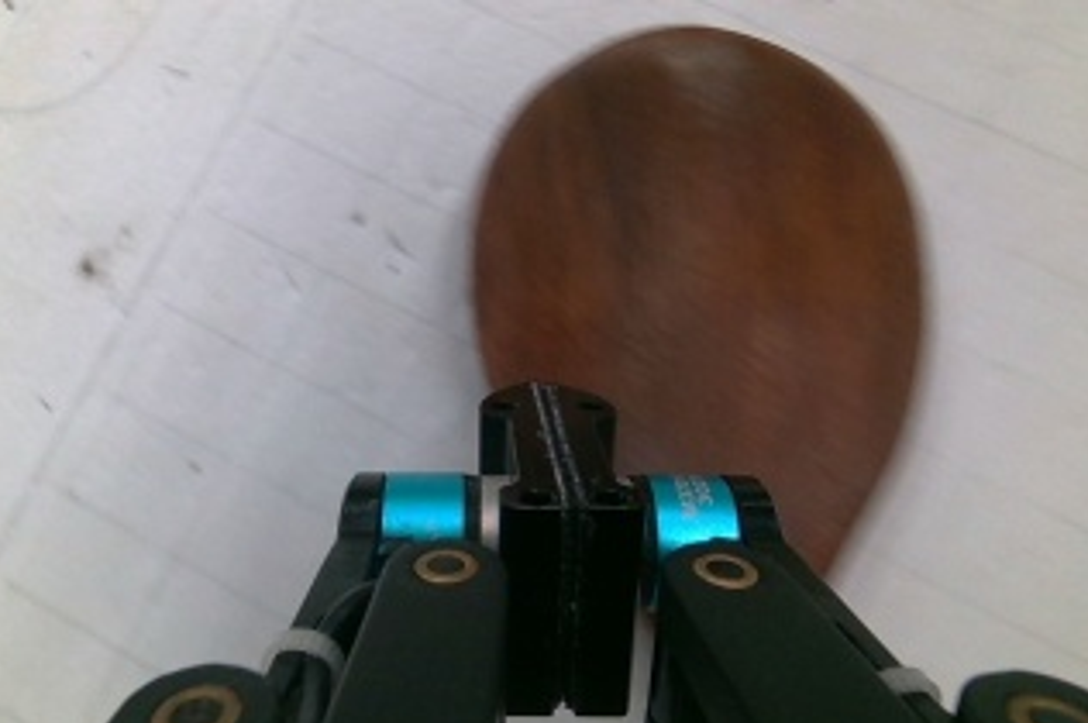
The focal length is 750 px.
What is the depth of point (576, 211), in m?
0.12
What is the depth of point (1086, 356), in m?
0.13
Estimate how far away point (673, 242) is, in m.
0.12
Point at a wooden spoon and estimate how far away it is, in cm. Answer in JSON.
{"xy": [697, 246], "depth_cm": 11.6}
